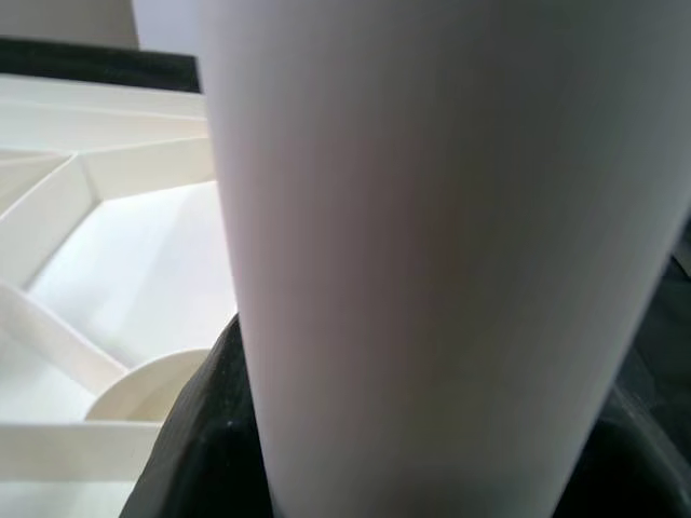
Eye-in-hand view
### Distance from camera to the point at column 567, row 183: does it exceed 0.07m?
no

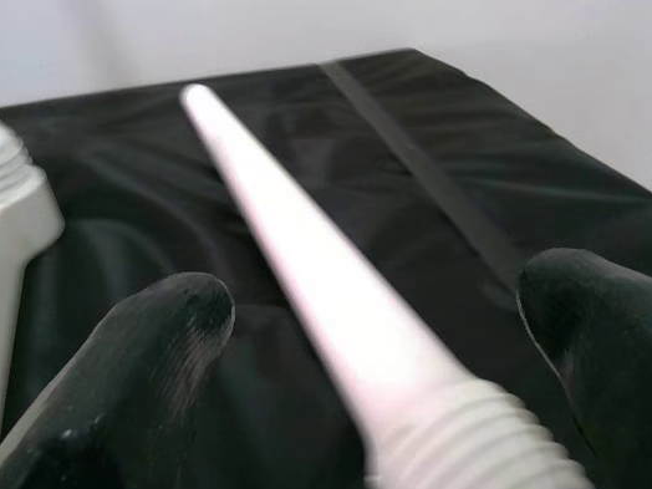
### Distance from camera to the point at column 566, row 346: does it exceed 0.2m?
no

